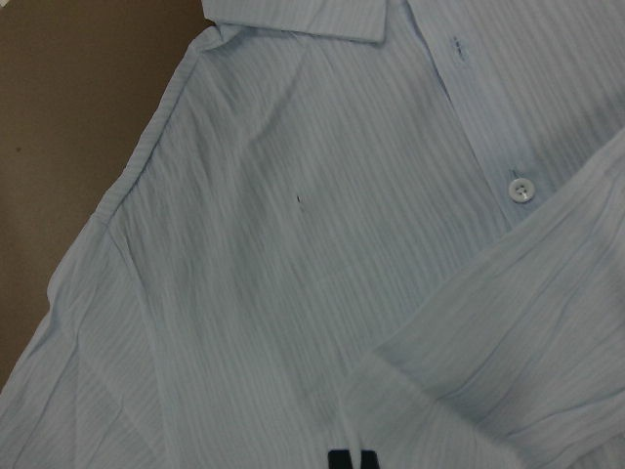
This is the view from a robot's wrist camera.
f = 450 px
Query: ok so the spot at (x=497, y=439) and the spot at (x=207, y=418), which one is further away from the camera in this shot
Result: the spot at (x=207, y=418)
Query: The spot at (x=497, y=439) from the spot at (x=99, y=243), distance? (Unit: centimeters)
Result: roughly 28.1 centimeters
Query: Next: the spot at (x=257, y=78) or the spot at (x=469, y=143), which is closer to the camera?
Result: the spot at (x=469, y=143)
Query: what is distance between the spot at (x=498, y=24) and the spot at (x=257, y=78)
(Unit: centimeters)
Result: roughly 14.3 centimeters
